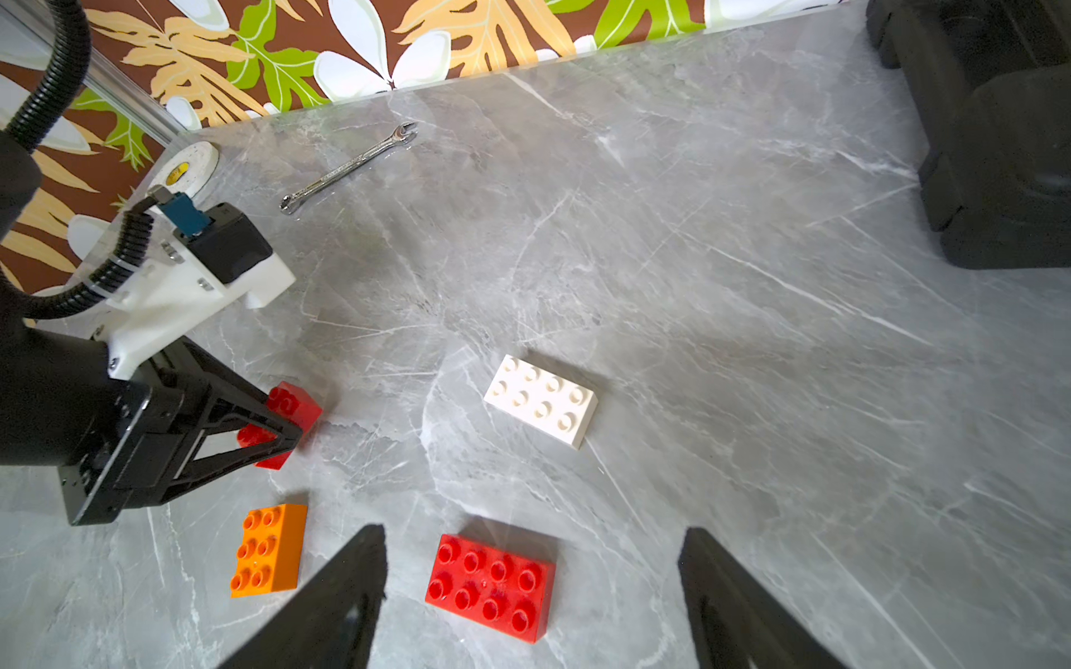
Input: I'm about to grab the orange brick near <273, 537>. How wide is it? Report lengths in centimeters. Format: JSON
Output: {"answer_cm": 3.9}
